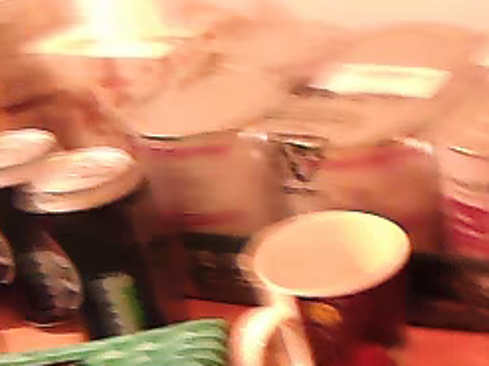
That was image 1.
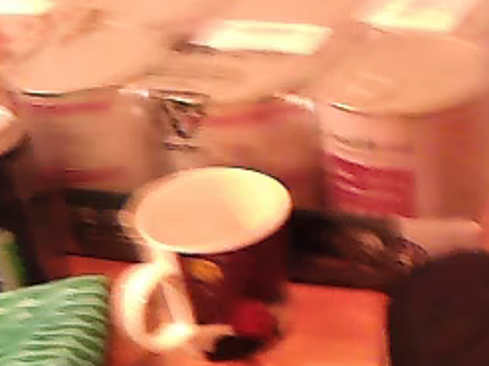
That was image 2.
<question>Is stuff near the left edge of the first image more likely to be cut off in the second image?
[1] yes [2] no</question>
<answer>1</answer>
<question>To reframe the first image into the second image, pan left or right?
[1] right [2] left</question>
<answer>1</answer>
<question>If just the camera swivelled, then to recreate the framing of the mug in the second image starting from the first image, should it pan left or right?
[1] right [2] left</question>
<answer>1</answer>
